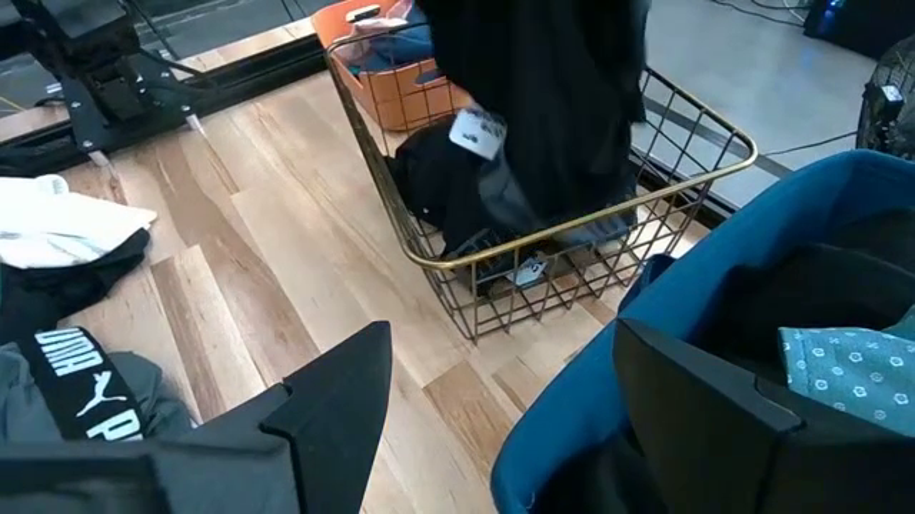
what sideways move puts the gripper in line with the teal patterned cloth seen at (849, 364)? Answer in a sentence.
The arm's lateral step to align the jaws with the teal patterned cloth is 11.5 centimetres right.

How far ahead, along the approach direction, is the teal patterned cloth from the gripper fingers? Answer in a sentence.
Counting only the direction the gripper points, the teal patterned cloth is ahead of the jaw tips by 3.4 centimetres.

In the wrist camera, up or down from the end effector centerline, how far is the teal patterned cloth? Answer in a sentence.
To bring the jaws onto the teal patterned cloth vertically in the wrist view, the gripper should travel 3.0 centimetres down.

